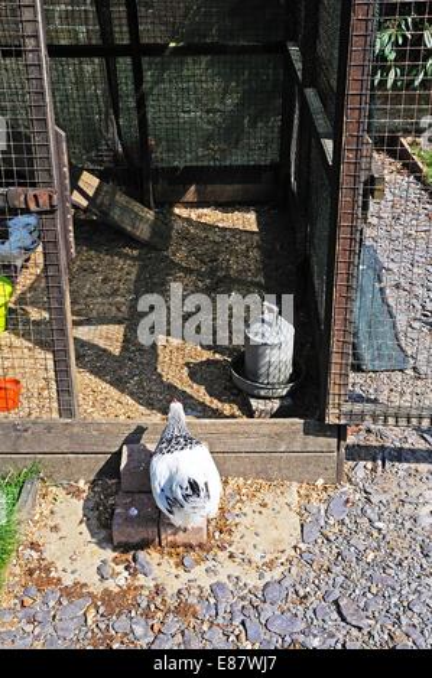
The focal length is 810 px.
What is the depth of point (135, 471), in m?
3.779
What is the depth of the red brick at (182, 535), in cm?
360.5
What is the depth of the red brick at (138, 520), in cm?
362.3
